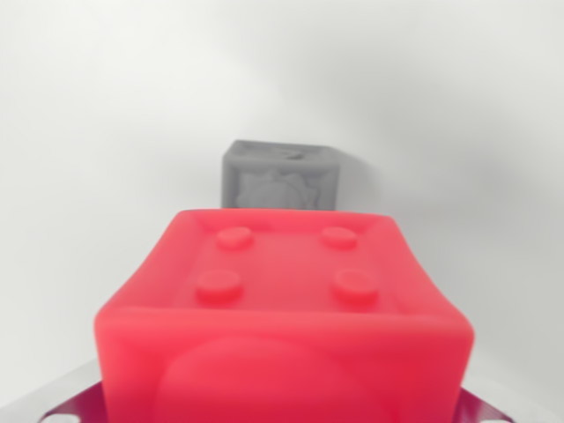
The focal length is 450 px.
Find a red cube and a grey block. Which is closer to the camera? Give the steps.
Red cube: pixel (296, 337), depth ≈ 6.6 cm
Grey block: pixel (270, 175), depth ≈ 21.2 cm
Compare the depths: 6.6 < 21.2
Answer: red cube
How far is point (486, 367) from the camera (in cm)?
29.8
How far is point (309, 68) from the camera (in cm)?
24.7
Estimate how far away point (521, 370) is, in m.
0.299
